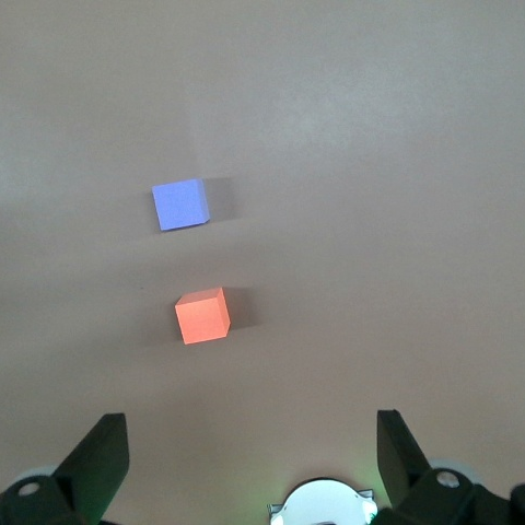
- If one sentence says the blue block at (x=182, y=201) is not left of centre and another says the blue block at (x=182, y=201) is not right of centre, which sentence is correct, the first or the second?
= the second
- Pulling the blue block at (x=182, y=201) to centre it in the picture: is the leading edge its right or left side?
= right
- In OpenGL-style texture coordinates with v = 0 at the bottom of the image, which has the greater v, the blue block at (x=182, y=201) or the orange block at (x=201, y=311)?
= the blue block
